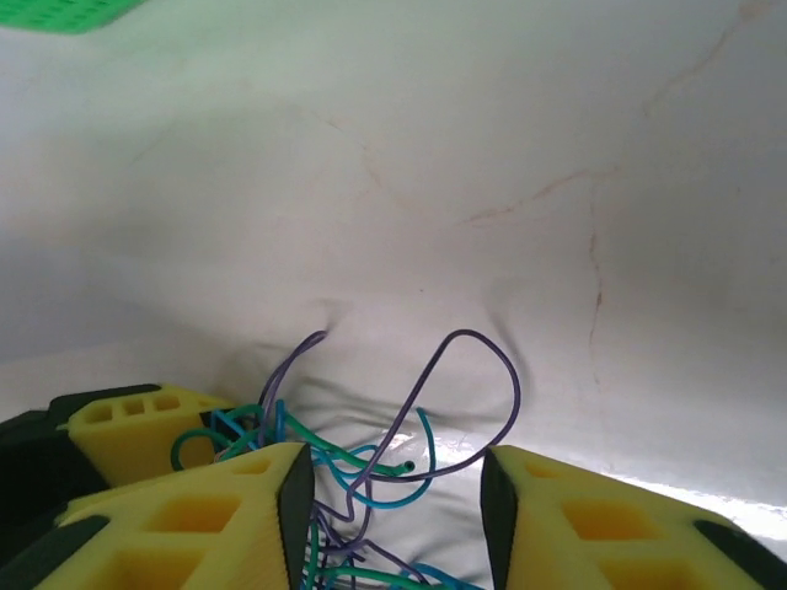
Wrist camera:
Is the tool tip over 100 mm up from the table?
no
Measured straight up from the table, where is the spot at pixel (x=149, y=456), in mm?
~33 mm
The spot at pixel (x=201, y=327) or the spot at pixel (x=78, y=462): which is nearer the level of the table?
the spot at pixel (x=201, y=327)
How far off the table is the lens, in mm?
~145 mm
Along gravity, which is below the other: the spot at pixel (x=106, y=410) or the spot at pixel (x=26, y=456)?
the spot at pixel (x=106, y=410)
